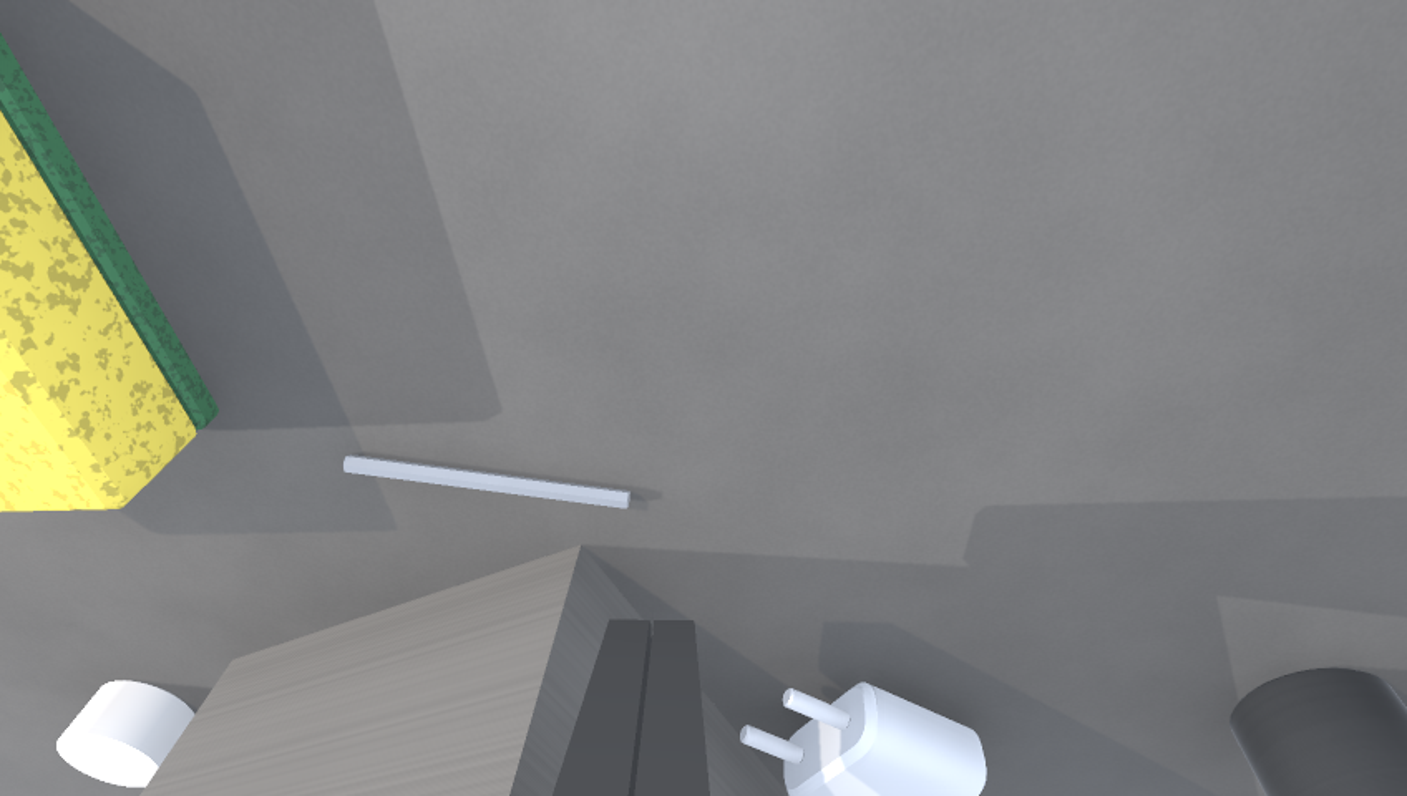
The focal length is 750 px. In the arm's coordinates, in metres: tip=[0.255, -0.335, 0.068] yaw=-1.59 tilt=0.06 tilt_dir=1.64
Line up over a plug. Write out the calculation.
Plug: at (873, 748)
Where the gripper would land: (673, 522)
Offset right in the picture ~ 0.046 m
Offset up in the picture ~ -0.050 m
Picture right, in the arm's axes = (cos(yaw), sin(yaw)) = (cos(-1.59), sin(-1.59)) = (-0.019, -1.000)
Picture up, in the arm's axes = (-sin(yaw), cos(yaw)) = (1.000, -0.019)
Move = offset right * picture right + offset up * picture up = 0.046 * (-0.019, -1.000) + (-0.050) * (1.000, -0.019) = (-0.051, -0.045) m
Goal = tip + move = (0.255, -0.335) + (-0.051, -0.045) = (0.204, -0.380) m
Distance to move = sqrt((-0.051)**2 + (-0.045)**2) = 0.068 m
Lined up before the move (within 0.02 m)? 0.068 >= 0.02, so no
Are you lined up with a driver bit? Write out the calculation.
Driver bit: at (486, 481)
Where the gripper would land: (673, 522)
Offset right in the picture ~ -0.037 m
Offset up in the picture ~ 0.011 m
Picture right, in the arm's axes = (cos(yaw), sin(yaw)) = (cos(-1.59), sin(-1.59)) = (-0.019, -1.000)
Picture up, in the arm's axes = (-sin(yaw), cos(yaw)) = (1.000, -0.019)
Move = offset right * picture right + offset up * picture up = -0.037 * (-0.019, -1.000) + 0.011 * (1.000, -0.019) = (0.012, 0.037) m
Goal = tip + move = (0.255, -0.335) + (0.012, 0.037) = (0.267, -0.298) m
Distance to move = sqrt(0.012**2 + 0.037**2) = 0.039 m
Lined up (within 0.02 m)? 0.039 >= 0.02, so no
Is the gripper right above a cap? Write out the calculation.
Cap: at (125, 732)
Where the gripper would land: (673, 522)
Offset right in the picture ~ -0.147 m
Offset up in the picture ~ -0.075 m
Picture right, in the arm's axes = (cos(yaw), sin(yaw)) = (cos(-1.59), sin(-1.59)) = (-0.019, -1.000)
Picture up, in the arm's axes = (-sin(yaw), cos(yaw)) = (1.000, -0.019)
Move = offset right * picture right + offset up * picture up = -0.147 * (-0.019, -1.000) + (-0.075) * (1.000, -0.019) = (-0.072, 0.148) m
Goal = tip + move = (0.255, -0.335) + (-0.072, 0.148) = (0.183, -0.187) m
Distance to move = sqrt((-0.072)**2 + 0.148**2) = 0.165 m
Lined up (within 0.02 m)? 0.165 >= 0.02, so no
